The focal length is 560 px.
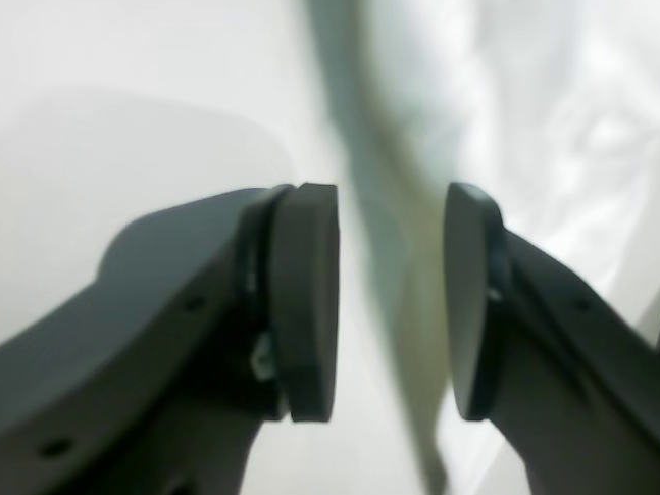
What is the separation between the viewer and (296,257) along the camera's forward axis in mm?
88

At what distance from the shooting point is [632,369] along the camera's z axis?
0.063 metres

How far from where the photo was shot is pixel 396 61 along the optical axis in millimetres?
129

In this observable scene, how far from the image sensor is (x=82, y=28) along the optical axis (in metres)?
0.097

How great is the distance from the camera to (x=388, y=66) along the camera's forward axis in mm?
130

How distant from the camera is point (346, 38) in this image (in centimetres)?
13.2

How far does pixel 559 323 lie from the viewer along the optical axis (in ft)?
0.235

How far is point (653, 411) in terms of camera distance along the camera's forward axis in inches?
2.21

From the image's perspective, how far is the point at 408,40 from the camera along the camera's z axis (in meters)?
0.127
